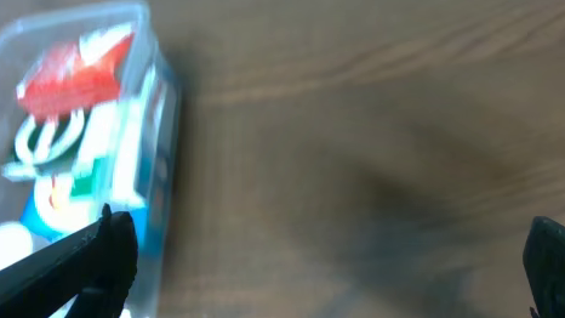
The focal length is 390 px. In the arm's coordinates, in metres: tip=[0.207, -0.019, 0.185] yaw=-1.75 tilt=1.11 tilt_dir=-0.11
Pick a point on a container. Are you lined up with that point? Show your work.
Container: pixel (38, 166)
Where the gripper would land if lowered vertically: below the picture
Offset right in the picture: about -0.252 m
Offset up in the picture: about 0.117 m
Picture right, in the arm's axes = (cos(yaw), sin(yaw)) = (cos(-1.75), sin(-1.75)) = (-0.178, -0.984)
Picture up, in the arm's axes = (-sin(yaw), cos(yaw)) = (0.984, -0.178)
Move = offset right * picture right + offset up * picture up = -0.252 * (-0.178, -0.984) + 0.117 * (0.984, -0.178) = (0.160, 0.227) m
Goal = tip + move = (0.207, -0.019) + (0.160, 0.227) = (0.367, 0.208) m
Distance to move = sqrt(0.160^2 + 0.227^2) = 0.278 m
Lined up (within 0.02 m)? 0.278 >= 0.02, so no
